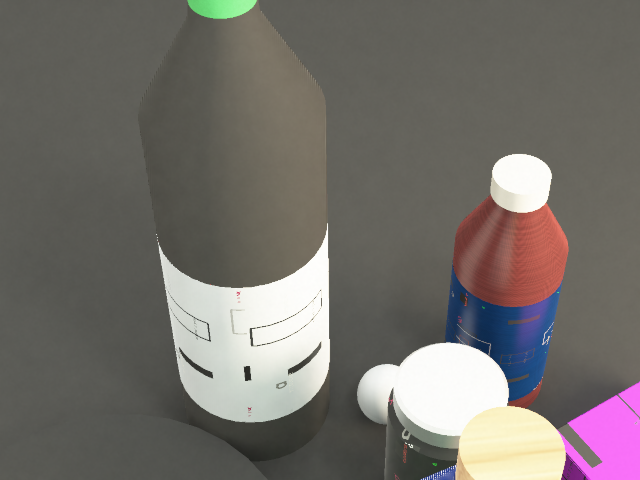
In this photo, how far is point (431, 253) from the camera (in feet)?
2.67

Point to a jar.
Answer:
(437, 407)

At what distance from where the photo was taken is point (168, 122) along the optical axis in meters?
0.54

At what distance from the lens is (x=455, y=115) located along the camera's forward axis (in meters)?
0.91

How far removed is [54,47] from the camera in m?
0.97

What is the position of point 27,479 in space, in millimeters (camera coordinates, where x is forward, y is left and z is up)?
(682, 166, -136)

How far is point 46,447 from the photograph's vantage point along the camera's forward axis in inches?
27.19

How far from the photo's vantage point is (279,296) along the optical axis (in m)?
0.60

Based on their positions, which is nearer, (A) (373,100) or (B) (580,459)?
(B) (580,459)

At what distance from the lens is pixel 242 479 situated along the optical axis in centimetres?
67.4

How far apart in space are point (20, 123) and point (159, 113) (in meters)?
0.40

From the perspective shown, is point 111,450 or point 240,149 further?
point 111,450

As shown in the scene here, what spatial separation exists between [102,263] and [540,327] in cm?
30.6

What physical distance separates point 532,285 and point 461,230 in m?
0.05

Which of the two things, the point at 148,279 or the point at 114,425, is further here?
the point at 148,279

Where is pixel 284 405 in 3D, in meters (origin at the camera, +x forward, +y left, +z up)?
(0.670, 0.020, -0.092)

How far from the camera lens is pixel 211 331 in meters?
0.62

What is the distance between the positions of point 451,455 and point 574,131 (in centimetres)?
37.8
